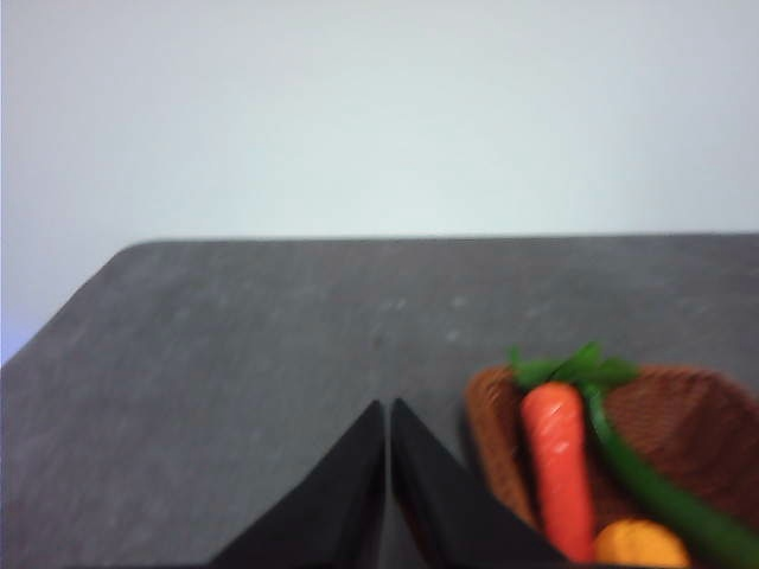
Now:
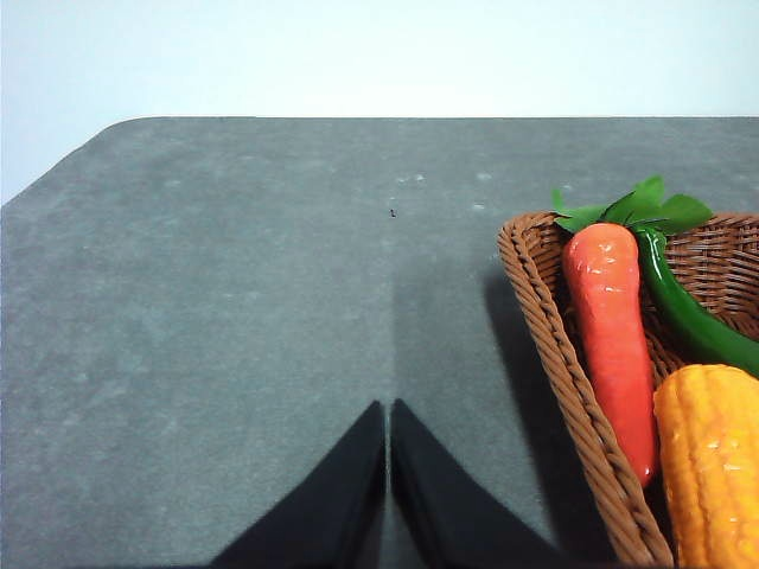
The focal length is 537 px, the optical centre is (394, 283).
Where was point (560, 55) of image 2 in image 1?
[524, 185]
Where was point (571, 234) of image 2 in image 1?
[526, 390]
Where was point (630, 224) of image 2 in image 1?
[574, 380]
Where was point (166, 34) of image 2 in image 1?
[177, 171]
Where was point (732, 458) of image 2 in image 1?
out of view
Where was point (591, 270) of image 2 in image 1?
[541, 430]
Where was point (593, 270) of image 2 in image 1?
[543, 430]
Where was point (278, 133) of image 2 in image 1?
[275, 255]
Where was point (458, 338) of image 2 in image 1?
hidden
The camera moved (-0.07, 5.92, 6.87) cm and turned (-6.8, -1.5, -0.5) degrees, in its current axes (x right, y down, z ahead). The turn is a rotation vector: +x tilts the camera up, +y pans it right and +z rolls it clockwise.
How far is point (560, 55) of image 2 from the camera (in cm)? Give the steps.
In image 1: (524, 185)
Lens distortion: small
Corrected for the turn = (524, 185) rotated by (6.8, 1.5, 0.5) degrees = (544, 118)
Parallax in y = 118 − 55 = 63 px
Pixels from centre = 118 − 283 = -165 px
Depth = (focal length × move down − pixels from centre × move ahead) ÷ parallax = (537 × 5.92 − (-165) × 6.87) ÷ 63 = (3179.04 − (-1133.55)) ÷ 63 = 4312.59 ÷ 63 = 68.5 cm
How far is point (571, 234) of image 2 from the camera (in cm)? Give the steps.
In image 1: (526, 390)
Lens distortion: small
Corrected for the turn = (526, 390) rotated by (6.8, 1.5, 0.5) degrees = (538, 327)
Parallax in y = 327 − 234 = 93 px
Pixels from centre = 327 − 283 = 44 px
Depth = (focal length × move down − pixels from centre × move ahead) ÷ parallax = (537 × 5.92 − 44 × 6.87) ÷ 93 = (3179.04 − 302.28) ÷ 93 = 2876.76 ÷ 93 = 30.9 cm
